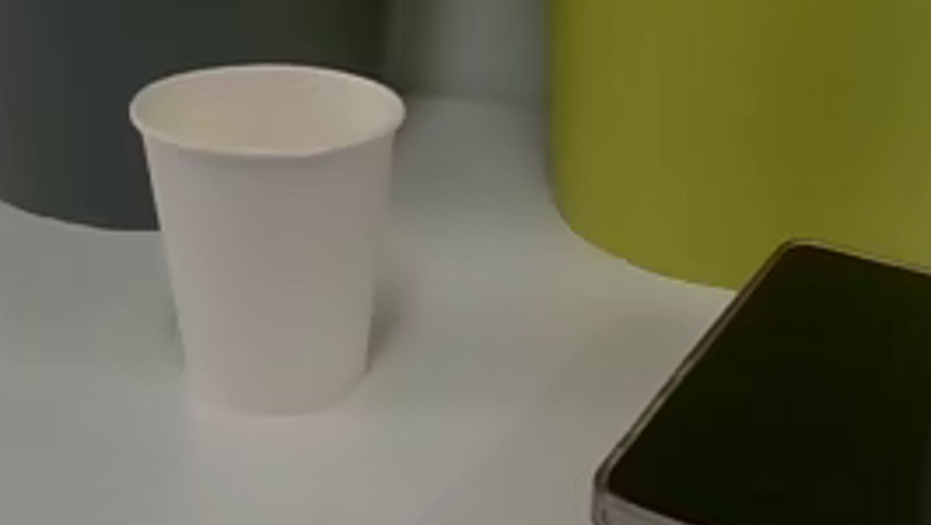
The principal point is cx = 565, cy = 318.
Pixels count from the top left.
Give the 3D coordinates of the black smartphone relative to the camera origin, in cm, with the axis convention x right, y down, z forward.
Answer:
(6.7, 2.8, 32.4)
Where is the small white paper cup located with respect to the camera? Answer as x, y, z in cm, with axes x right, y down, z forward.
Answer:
(-7.5, -2.5, 35.1)
